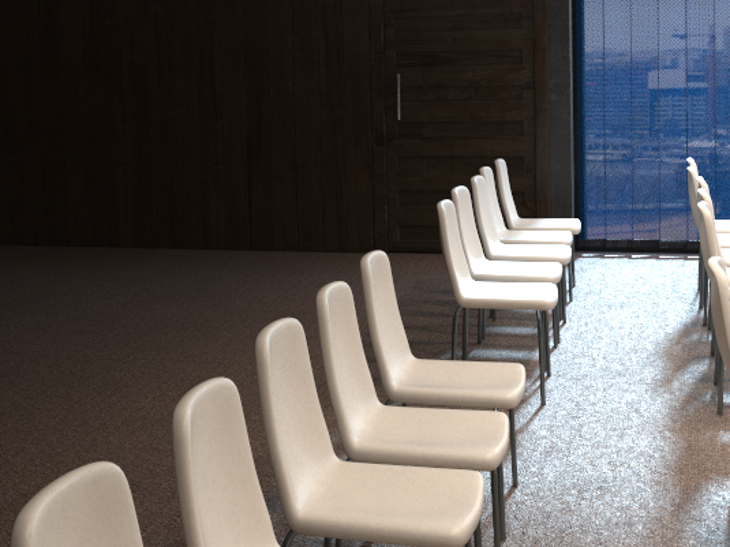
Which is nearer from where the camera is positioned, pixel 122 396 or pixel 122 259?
pixel 122 396

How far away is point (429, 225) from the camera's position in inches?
388

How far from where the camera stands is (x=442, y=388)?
4.15 metres

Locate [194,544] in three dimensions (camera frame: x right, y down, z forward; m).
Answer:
(-0.34, 0.53, 2.40)

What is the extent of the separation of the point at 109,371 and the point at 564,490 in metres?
2.68

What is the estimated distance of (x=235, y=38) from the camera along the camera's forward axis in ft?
32.4

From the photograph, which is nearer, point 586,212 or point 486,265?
point 486,265

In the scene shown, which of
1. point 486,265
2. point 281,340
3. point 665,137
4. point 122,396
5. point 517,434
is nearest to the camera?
point 281,340

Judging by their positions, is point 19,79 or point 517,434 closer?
point 517,434

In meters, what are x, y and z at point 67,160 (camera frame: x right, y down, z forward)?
(-2.64, -1.00, 10.41)

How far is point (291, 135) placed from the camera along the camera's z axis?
9.91 meters

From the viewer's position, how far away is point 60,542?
6.61 ft

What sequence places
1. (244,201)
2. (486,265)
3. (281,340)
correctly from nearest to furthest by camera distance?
1. (281,340)
2. (486,265)
3. (244,201)

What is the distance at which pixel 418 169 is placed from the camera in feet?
32.1

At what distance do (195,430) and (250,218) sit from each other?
7.65 meters

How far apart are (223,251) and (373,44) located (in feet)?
7.12

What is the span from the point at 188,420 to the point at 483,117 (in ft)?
24.3

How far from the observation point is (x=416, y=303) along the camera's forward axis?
7909 mm

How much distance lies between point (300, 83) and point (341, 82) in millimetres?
351

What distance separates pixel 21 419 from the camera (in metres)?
5.44

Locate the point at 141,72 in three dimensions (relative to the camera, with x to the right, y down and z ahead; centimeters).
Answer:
(-193, -173, 1011)

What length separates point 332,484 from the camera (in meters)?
3.28

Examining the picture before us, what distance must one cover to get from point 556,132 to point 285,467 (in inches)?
269
